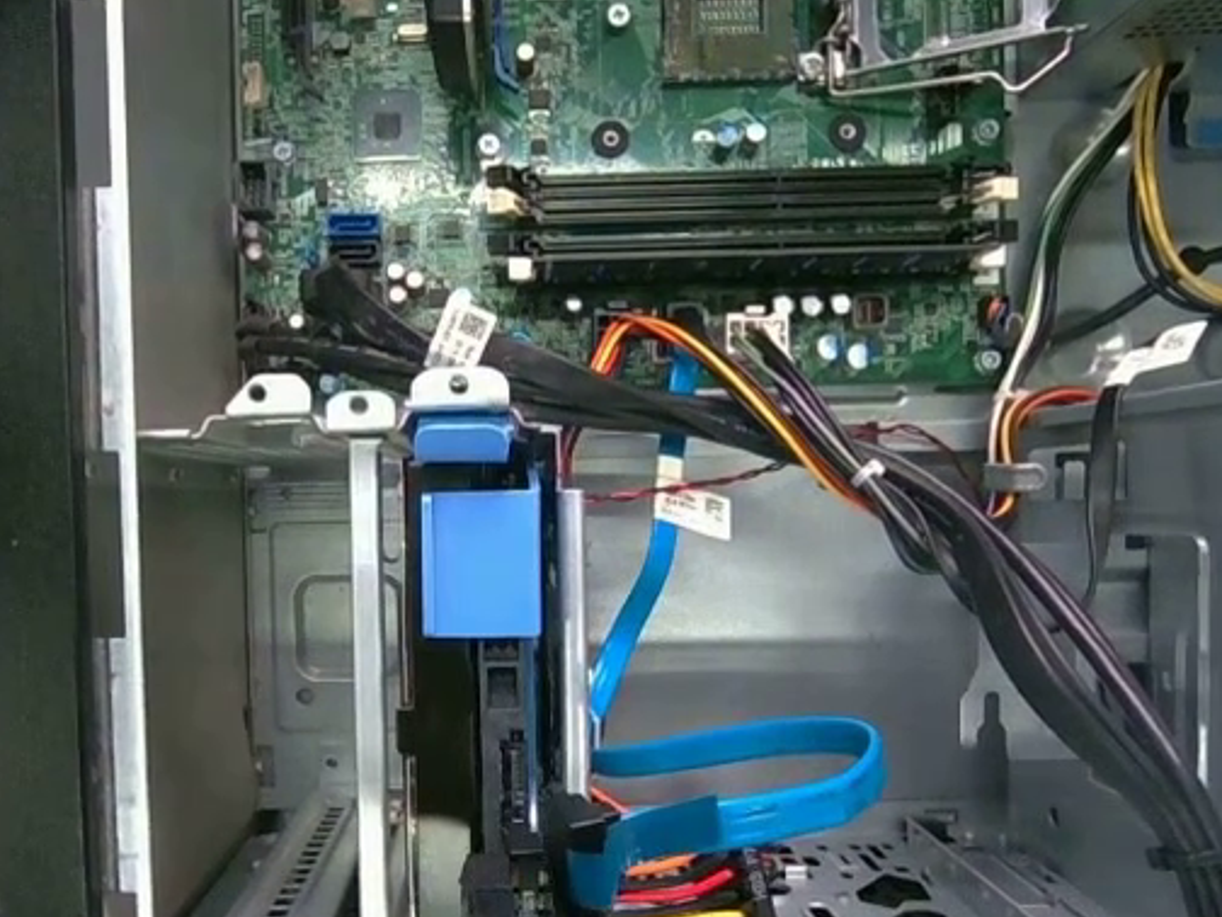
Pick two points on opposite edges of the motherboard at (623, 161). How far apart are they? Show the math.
Real span ≈ 24.3 cm
Edges: (241, 161), (1004, 161)
Span in the image = 1004 - 241 = 763 px
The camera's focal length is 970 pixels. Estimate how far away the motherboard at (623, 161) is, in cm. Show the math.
Distance from the camera = focal length * real span / span in the image = 970 * 24.3 / 763 = 30.9 cm
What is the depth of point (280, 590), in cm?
32.9
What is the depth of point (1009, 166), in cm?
29.4
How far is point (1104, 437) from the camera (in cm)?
24.2
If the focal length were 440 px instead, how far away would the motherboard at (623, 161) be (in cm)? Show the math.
Distance from the camera = focal length * real span / span in the image = 440 * 24.3 / 763 = 14.0 cm
